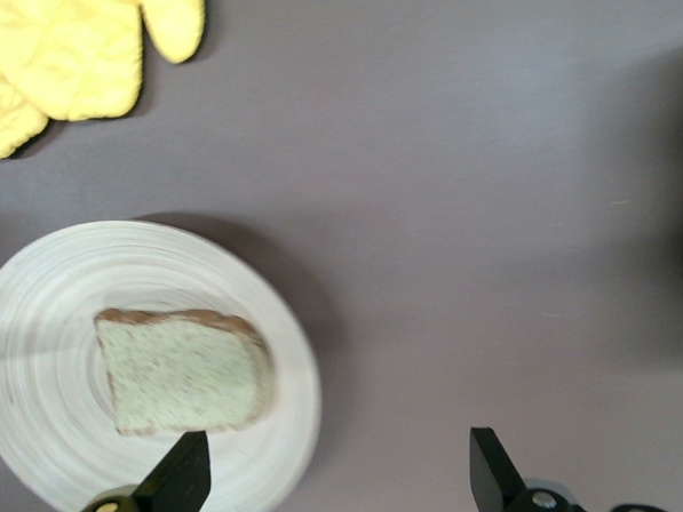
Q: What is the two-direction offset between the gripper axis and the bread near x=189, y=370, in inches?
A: left: 5.6 inches; down: 1.8 inches
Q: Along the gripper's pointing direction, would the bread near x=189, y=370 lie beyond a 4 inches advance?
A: yes
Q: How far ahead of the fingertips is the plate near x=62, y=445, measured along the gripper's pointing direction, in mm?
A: approx. 230 millimeters
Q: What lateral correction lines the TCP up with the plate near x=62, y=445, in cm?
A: left: 26.9 centimeters
